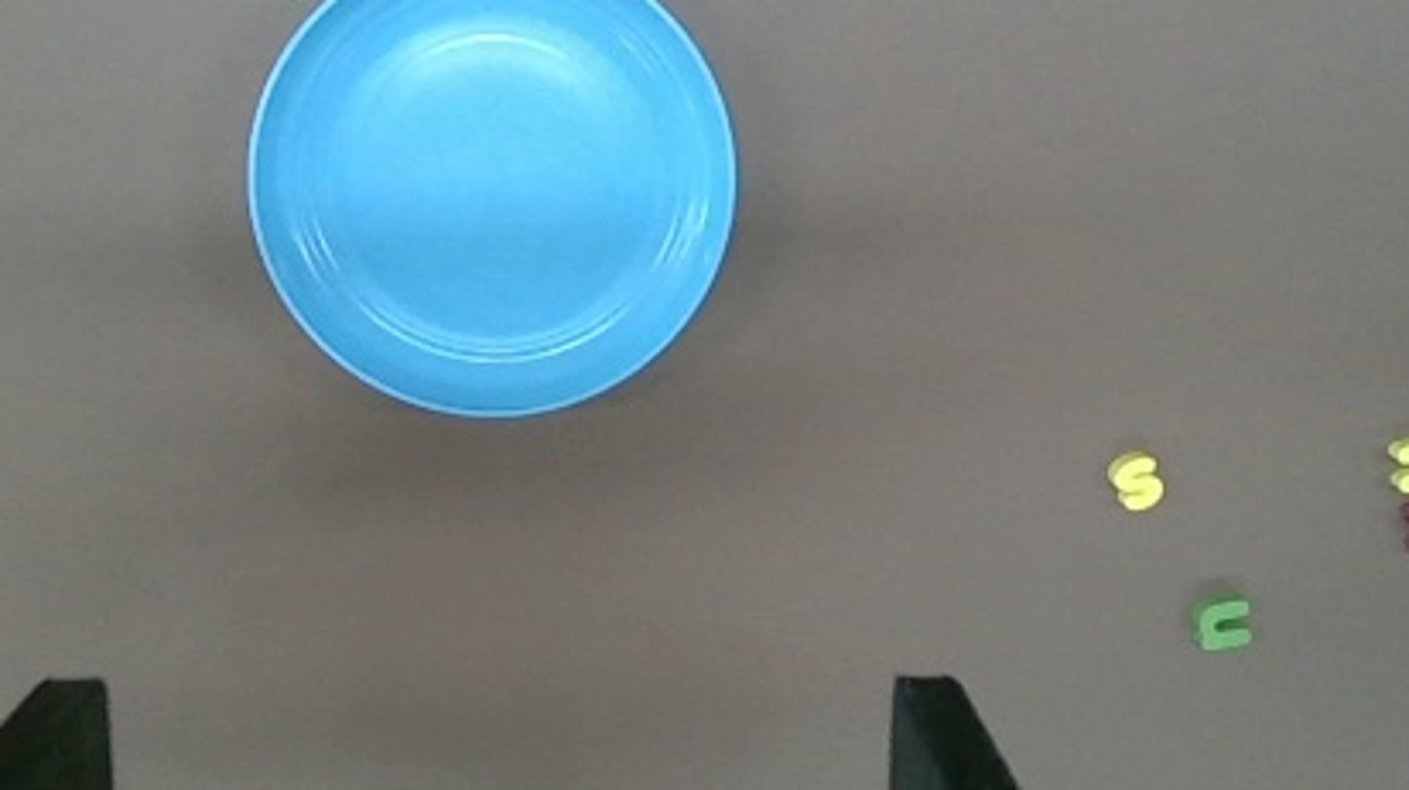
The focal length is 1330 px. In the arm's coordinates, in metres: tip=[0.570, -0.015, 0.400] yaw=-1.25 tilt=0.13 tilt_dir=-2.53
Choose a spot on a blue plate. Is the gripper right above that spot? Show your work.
Blue plate: pixel (490, 138)
Where the gripper would land: (527, 156)
Error right in the picture ≈ -0.015 m
Error up in the picture ≈ 0.008 m
Picture right, in the arm's axes = (cos(yaw), sin(yaw)) = (cos(-1.25), sin(-1.25)) = (0.315, -0.949)
Picture up, in the arm's axes = (-sin(yaw), cos(yaw)) = (0.949, 0.315)
Move = error right × picture right + error up × picture up = -0.015 × (0.315, -0.949) + 0.008 × (0.949, 0.315) = (0.003, 0.017) m
Goal = tip + move = (0.570, -0.015) + (0.003, 0.017) = (0.573, 0.002) m
Length of the move = √(0.003² + 0.017²) = 0.017 m
Lined up (within 0.02 m)? 0.017 < 0.02, so yes
